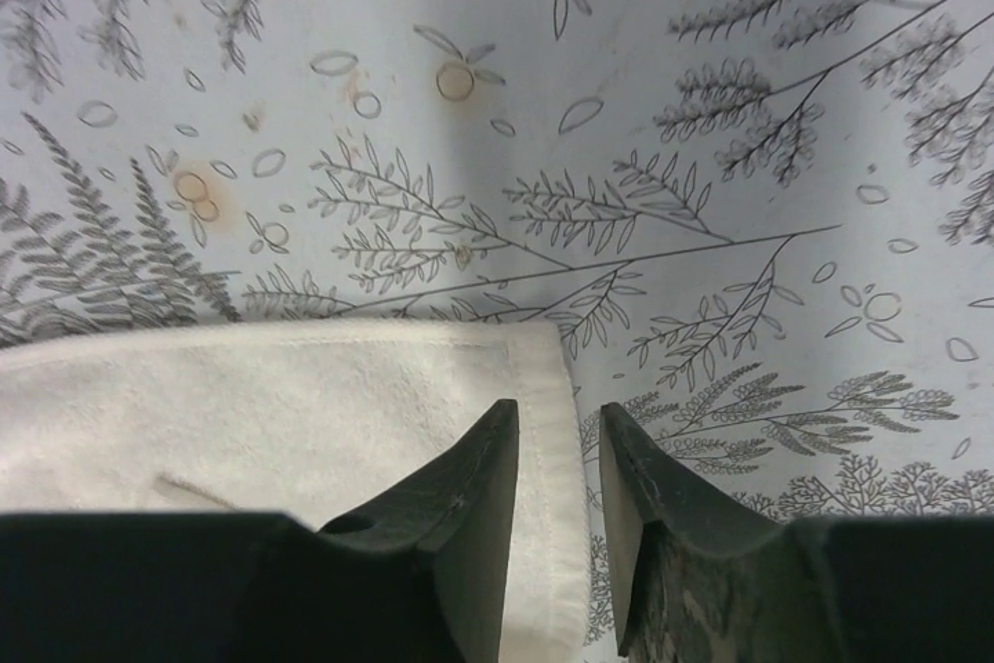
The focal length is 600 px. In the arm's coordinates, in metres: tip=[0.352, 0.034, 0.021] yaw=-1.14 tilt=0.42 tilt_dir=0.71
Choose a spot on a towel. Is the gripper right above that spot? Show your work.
Towel: at (276, 415)
Spot straight below the gripper: (565, 370)
Offset right in the picture ≈ -0.093 m
Offset up in the picture ≈ -0.025 m
Picture right, in the arm's axes = (cos(yaw), sin(yaw)) = (cos(-1.14), sin(-1.14)) = (0.418, -0.909)
Picture up, in the arm's axes = (-sin(yaw), cos(yaw)) = (0.909, 0.418)
Move = offset right × picture right + offset up × picture up = -0.093 × (0.418, -0.909) + (-0.025) × (0.909, 0.418) = (-0.062, 0.074) m
Goal = tip + move = (0.352, 0.034) + (-0.062, 0.074) = (0.290, 0.108) m
Distance to move = √((-0.062)² + 0.074²) = 0.097 m
Lined up (within 0.02 m)? 0.097 ≥ 0.02, so no
